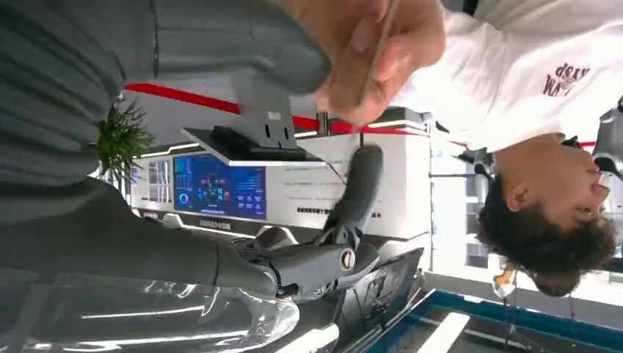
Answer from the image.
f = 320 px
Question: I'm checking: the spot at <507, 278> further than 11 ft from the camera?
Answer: nope

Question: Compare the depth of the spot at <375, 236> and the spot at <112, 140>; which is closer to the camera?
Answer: the spot at <112, 140>

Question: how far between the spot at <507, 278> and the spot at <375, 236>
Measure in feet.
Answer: about 11.5 ft

